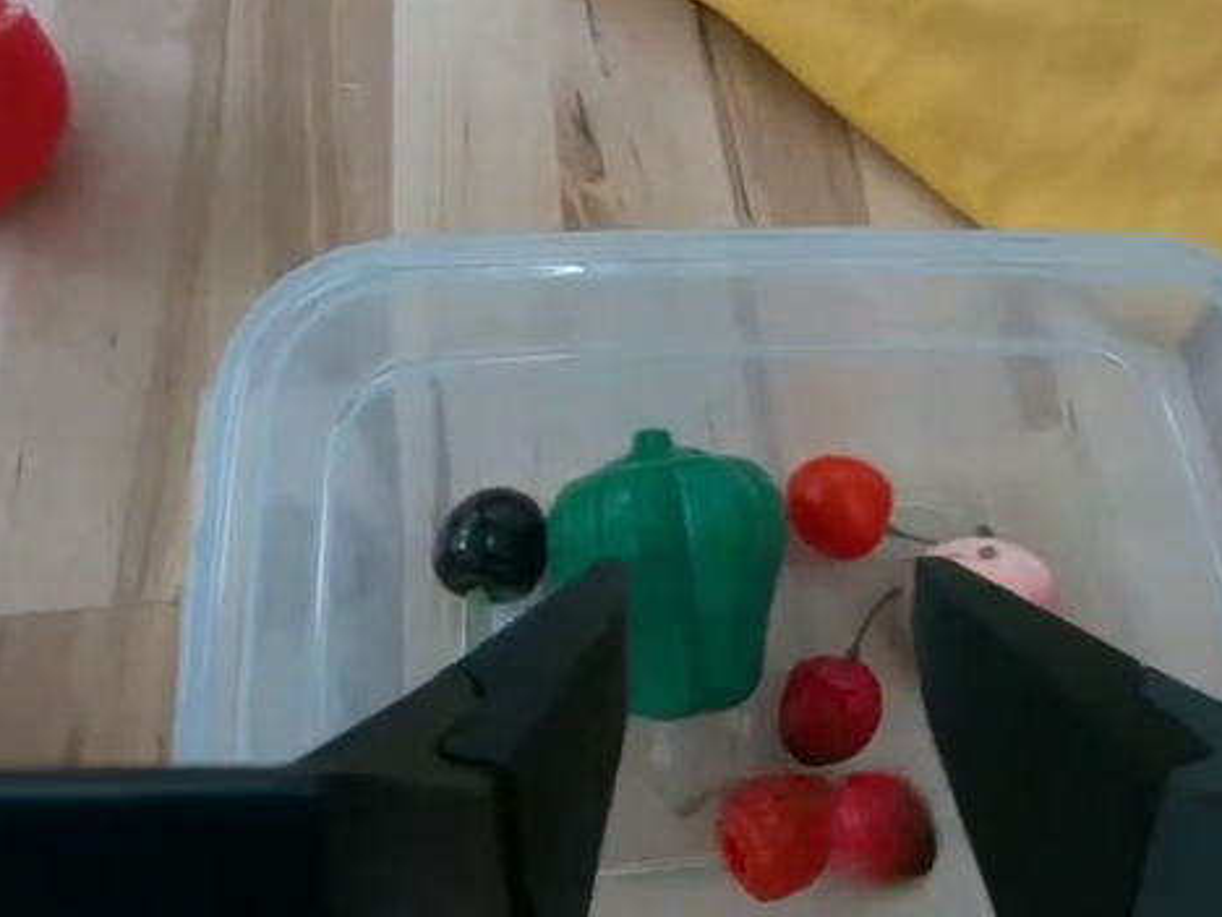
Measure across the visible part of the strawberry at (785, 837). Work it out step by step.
True size ≈ 2.2 cm
Edge pixels: (716, 837), (829, 837)
Size in the image = 829 - 716 = 113 px
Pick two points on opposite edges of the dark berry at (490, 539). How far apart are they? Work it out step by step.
True size ≈ 2.4 cm
Edge pixels: (490, 489), (490, 602)
Size in the image = 602 - 489 = 113 px
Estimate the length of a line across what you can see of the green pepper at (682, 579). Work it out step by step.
True size ≈ 4.5 cm
Edge pixels: (548, 553), (770, 597)
Size in the image = √((770 - 548)² + (597 - 553)²) = 226 px
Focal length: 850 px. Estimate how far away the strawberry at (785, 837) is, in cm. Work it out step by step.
Depth = focal length · true size / size in the image = 850 · 2.2 / 113 = 16.5 cm
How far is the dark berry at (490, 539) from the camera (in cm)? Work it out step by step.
Depth = focal length · true size / size in the image = 850 · 2.4 / 113 = 18.1 cm
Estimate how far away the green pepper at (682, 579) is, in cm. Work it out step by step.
Depth = focal length · true size / size in the image = 850 · 4.5 / 226 = 16.9 cm
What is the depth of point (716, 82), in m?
0.253
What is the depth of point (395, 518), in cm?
19.6
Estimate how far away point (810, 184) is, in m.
0.246
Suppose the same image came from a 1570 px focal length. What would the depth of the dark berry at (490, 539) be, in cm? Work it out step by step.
Depth = focal length · true size / size in the image = 1570 · 2.4 / 113 = 33.3 cm
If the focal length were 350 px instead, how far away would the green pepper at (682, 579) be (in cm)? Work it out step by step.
Depth = focal length · true size / size in the image = 350 · 4.5 / 226 = 7.0 cm
